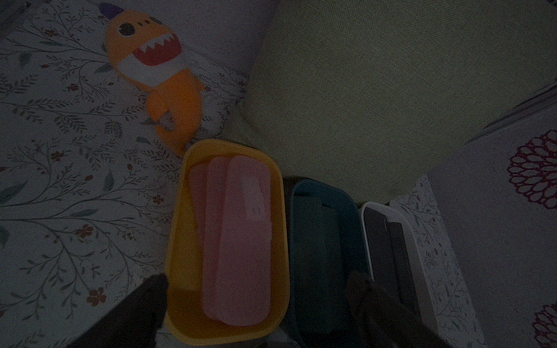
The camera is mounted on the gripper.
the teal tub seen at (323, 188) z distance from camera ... 388 mm
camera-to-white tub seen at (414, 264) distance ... 439 mm
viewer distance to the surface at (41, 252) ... 207 mm
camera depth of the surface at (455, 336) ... 514 mm
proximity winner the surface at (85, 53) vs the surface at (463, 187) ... the surface at (85, 53)
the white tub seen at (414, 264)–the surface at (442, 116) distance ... 293 mm
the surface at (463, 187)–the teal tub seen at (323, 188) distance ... 649 mm
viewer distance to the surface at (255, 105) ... 312 mm
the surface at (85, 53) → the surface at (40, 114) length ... 131 mm
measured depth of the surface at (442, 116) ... 300 mm
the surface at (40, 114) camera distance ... 251 mm
